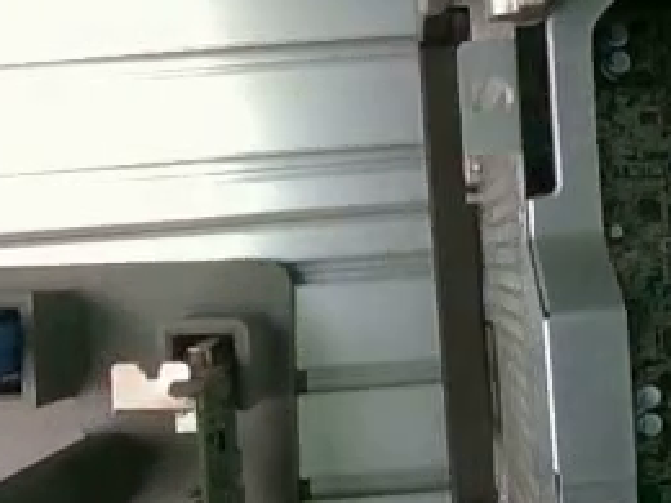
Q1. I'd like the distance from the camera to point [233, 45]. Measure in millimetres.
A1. 375 millimetres

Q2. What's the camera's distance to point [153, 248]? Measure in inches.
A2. 14.9 inches

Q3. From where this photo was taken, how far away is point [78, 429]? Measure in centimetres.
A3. 37.5 centimetres

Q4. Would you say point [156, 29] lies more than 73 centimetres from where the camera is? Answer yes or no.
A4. No

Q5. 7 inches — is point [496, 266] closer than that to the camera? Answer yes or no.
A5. No

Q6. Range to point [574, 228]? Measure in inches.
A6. 8.5 inches

